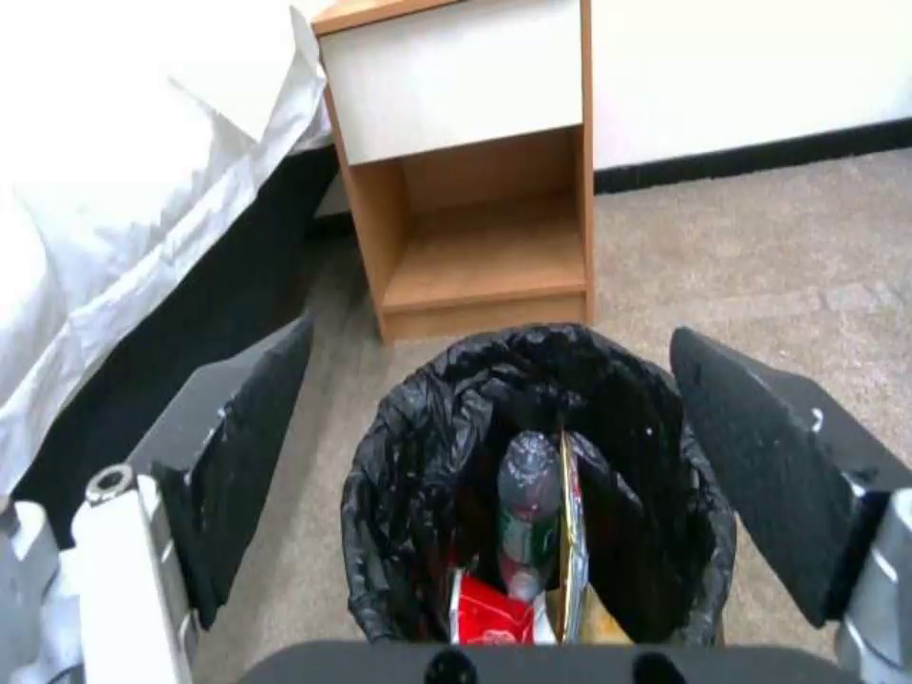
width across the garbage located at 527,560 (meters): 0.055
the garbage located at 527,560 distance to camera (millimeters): 420
